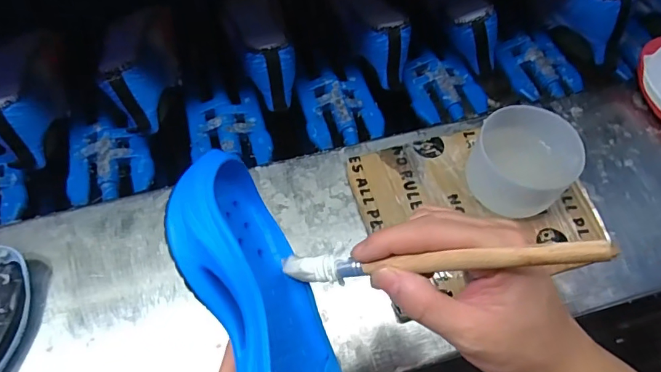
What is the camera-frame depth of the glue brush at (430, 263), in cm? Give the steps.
Edges: (282, 270), (617, 253)
Actual size across the line of sight ≈ 18.2 cm
Apparent size = √((617 − 282)² + (270 − 253)²) = 335 px
Focal length ≈ 460 px
Depth = focal length × actual size ÷ apparent size = 460 × 18.2 ÷ 335 = 25.0 cm
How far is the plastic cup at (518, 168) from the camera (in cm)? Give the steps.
Edges: (466, 163), (585, 163)
Actual size across the line of sight ≈ 11.8 cm
Apparent size = 585 − 466 = 119 px
Depth = focal length × actual size ÷ apparent size = 460 × 11.8 ÷ 119 = 45.6 cm
